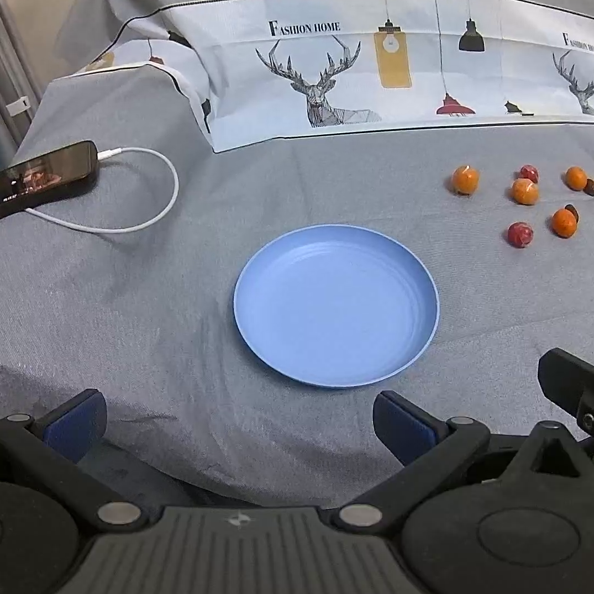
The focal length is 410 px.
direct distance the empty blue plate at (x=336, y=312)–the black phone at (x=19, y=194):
0.32 m.
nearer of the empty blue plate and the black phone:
The black phone.
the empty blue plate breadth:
0.20 m.
